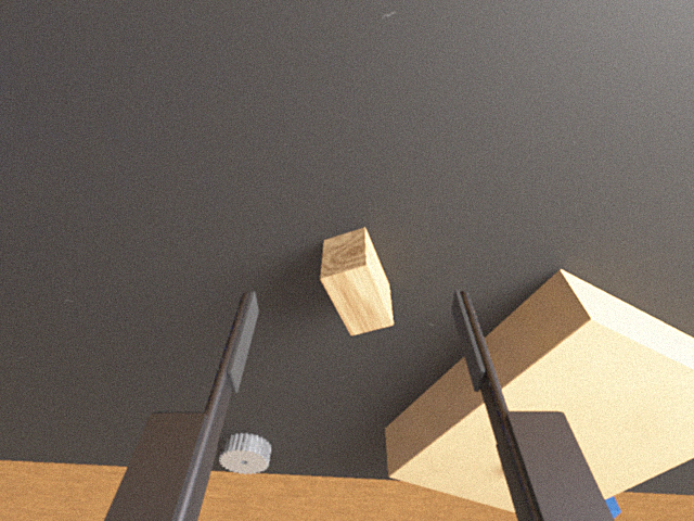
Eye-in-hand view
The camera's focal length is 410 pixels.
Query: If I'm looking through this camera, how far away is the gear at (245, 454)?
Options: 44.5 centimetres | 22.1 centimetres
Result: 44.5 centimetres
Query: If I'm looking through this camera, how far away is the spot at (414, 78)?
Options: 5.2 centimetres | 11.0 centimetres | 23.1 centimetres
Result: 23.1 centimetres
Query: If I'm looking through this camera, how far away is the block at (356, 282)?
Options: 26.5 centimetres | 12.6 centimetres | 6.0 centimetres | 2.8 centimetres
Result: 26.5 centimetres
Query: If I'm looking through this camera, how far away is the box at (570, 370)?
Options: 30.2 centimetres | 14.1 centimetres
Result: 30.2 centimetres
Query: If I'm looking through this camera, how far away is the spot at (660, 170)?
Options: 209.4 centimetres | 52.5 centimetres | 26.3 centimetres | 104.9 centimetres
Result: 26.3 centimetres
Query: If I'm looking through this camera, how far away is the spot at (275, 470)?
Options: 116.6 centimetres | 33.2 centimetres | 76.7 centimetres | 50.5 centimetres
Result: 50.5 centimetres
